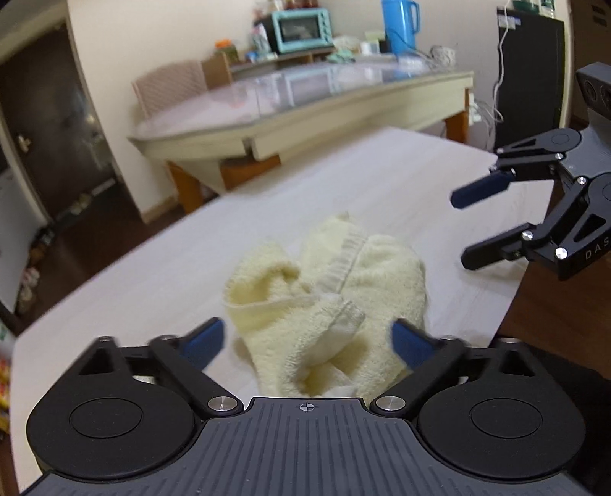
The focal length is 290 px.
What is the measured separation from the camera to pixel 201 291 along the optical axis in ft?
0.892

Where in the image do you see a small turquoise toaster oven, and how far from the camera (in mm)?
(301, 28), 1473 mm

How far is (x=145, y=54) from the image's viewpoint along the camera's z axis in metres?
1.207

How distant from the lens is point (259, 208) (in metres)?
0.372

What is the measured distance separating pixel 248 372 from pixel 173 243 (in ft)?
0.725

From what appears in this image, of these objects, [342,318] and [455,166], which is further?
[455,166]

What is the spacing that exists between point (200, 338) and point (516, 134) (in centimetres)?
126.2

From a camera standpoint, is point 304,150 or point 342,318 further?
point 304,150

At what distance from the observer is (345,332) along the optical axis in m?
0.153

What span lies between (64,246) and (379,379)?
2.749 m

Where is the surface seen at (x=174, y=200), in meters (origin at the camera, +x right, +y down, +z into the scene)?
(-0.914, -0.359, 1.813)

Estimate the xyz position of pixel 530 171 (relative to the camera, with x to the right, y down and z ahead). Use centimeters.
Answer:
(16.7, -6.0, 15.8)

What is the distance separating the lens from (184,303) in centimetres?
26.3

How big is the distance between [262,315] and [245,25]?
2086mm

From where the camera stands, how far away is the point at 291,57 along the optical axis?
1.495m

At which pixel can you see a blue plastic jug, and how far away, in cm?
(399, 25), 81.8 cm

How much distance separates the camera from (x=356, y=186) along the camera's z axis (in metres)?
0.372

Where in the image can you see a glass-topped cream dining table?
[305, 102]

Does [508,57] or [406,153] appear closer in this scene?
[406,153]

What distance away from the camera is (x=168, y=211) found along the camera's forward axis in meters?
1.818
